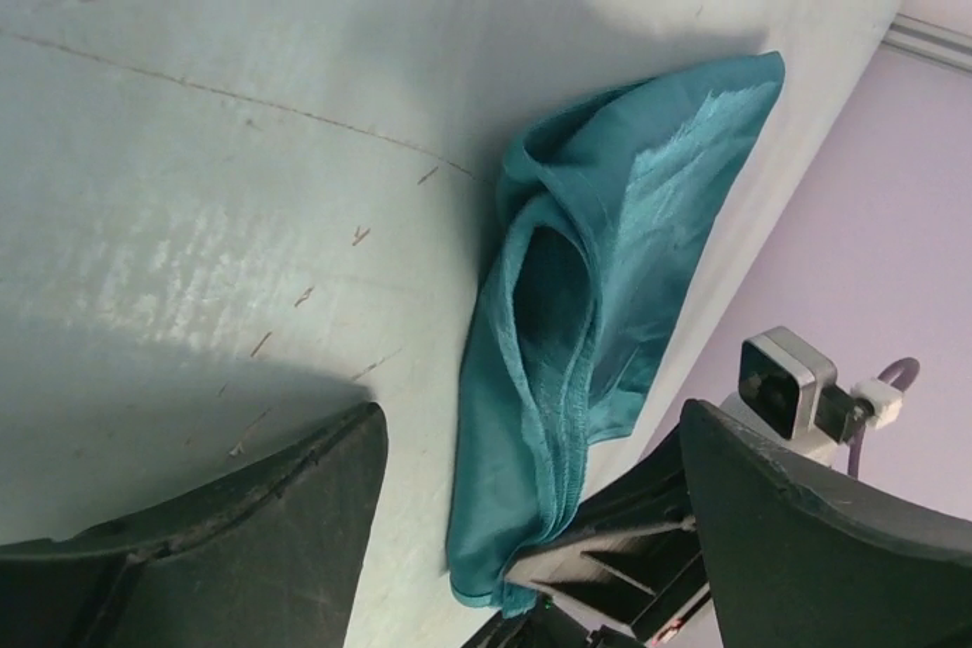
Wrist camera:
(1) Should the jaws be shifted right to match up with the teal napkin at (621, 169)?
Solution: yes
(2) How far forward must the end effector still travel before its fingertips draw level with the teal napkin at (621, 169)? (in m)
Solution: 0.051
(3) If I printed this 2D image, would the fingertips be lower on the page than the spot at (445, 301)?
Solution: yes
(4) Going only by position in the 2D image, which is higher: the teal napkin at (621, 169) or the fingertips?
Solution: the teal napkin at (621, 169)
